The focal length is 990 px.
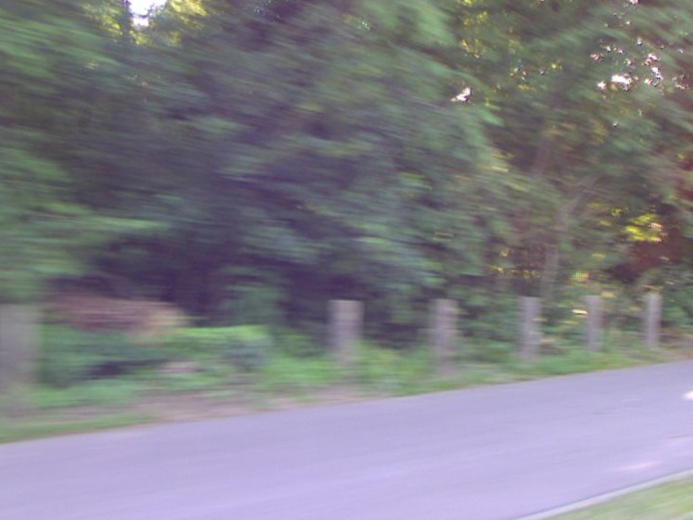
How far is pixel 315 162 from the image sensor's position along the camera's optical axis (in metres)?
10.9

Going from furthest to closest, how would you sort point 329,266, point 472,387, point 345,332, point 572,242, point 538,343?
point 572,242 > point 538,343 > point 345,332 > point 329,266 > point 472,387

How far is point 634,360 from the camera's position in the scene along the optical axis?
13.6m

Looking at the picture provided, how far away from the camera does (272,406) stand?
344 inches

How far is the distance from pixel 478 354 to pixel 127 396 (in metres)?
5.53

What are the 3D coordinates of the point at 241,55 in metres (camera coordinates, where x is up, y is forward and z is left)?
(2.34, 11.70, 1.26)

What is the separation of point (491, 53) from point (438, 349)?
16.1ft

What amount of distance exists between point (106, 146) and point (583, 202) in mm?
7370

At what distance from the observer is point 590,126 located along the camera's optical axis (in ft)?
51.1

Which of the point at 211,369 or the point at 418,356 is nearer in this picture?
the point at 211,369

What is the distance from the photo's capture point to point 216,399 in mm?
8605

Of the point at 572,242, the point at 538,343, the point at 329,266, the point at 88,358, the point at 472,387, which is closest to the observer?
the point at 88,358

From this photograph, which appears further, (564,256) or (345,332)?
(564,256)

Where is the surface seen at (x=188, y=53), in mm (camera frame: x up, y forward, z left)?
(2788, 13710, 2230)

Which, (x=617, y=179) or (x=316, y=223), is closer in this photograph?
(x=316, y=223)

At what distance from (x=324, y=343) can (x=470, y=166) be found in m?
3.59

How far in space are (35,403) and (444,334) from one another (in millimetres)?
5055

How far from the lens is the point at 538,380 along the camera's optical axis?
11.3m

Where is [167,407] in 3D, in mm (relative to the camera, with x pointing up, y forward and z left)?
(-1189, 8168, 1511)

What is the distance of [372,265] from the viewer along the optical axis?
10.7m

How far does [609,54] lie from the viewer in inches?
563

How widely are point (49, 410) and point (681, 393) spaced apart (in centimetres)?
668

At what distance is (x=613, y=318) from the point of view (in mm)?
15939
